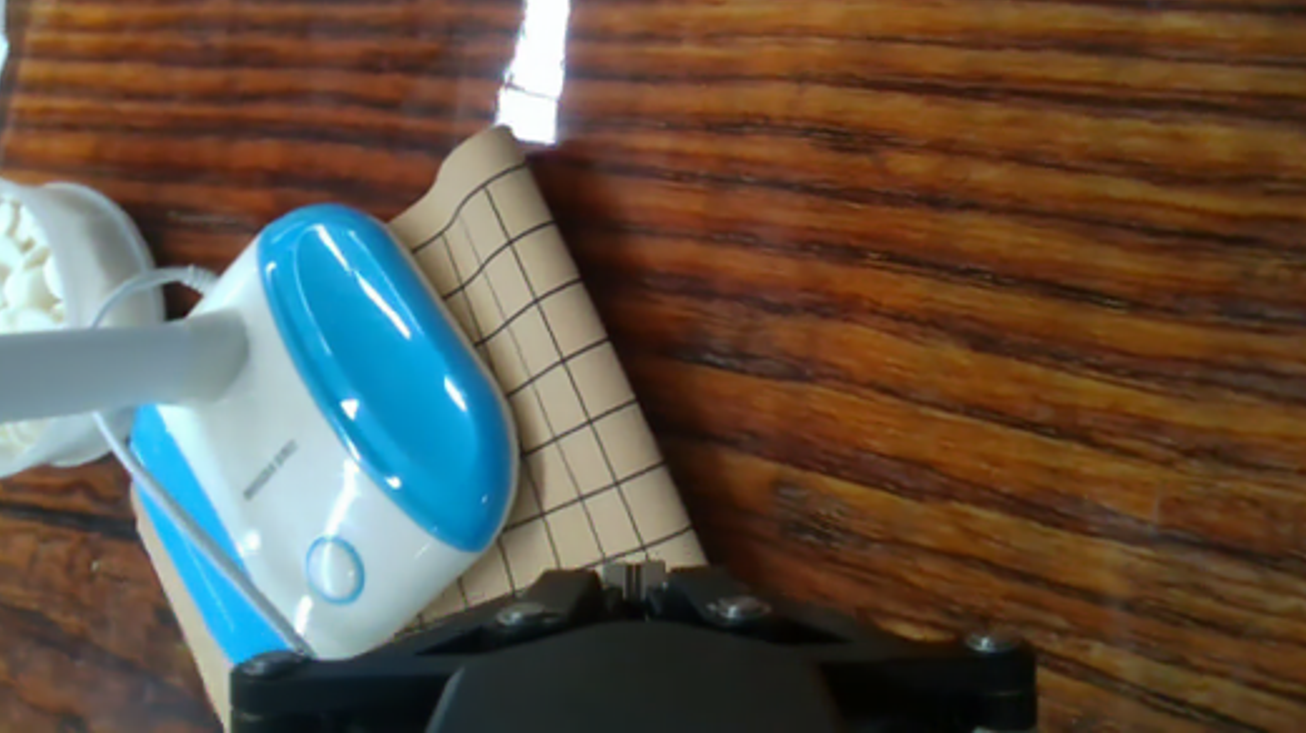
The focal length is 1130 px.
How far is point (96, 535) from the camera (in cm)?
53.6
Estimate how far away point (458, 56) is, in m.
0.439
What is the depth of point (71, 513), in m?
0.545
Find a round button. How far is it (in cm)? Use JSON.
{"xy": [337, 571], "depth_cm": 42.0}
